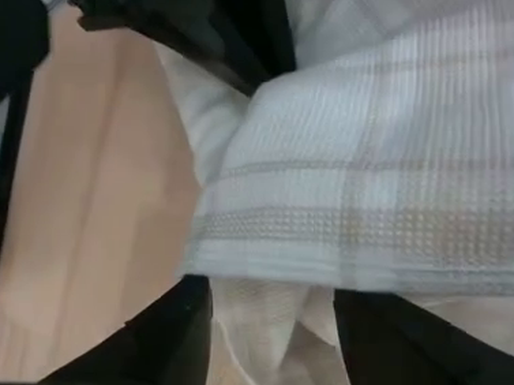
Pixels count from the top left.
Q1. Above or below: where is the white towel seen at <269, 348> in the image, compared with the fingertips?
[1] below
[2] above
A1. [1]

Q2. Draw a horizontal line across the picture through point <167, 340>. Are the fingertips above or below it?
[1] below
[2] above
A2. [2]

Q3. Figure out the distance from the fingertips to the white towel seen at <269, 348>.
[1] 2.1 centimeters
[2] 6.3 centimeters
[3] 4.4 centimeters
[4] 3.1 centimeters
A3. [3]

